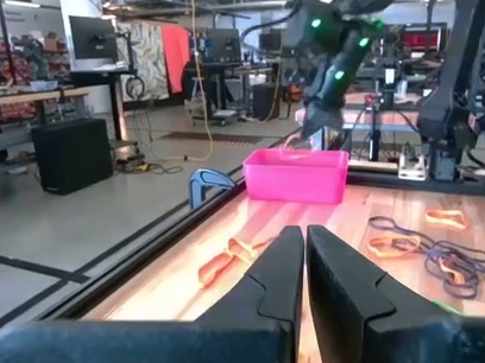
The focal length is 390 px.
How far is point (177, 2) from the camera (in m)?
5.045
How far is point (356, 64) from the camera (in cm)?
57.9
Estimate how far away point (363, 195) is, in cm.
71.0
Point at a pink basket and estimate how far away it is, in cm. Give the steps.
Location: (295, 176)
Opposite edges: (243, 173), (344, 177)
Size in the image = √((344 − 243)² + (177 − 173)²) = 101 px
Actual size ≈ 17.4 cm
Depth = focal length × actual size / size in the image = 390 × 17.4 / 101 = 67.2 cm
